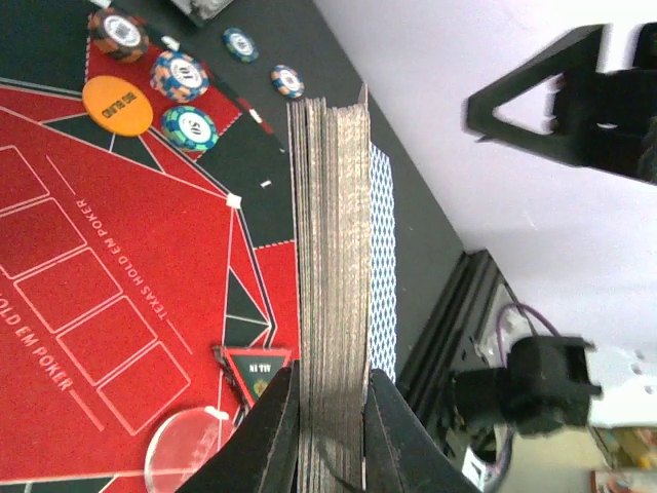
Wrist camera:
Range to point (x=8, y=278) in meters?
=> 0.218
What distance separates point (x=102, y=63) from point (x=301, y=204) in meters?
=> 0.316
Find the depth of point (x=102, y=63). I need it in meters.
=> 0.303
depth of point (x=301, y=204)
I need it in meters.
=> 0.072
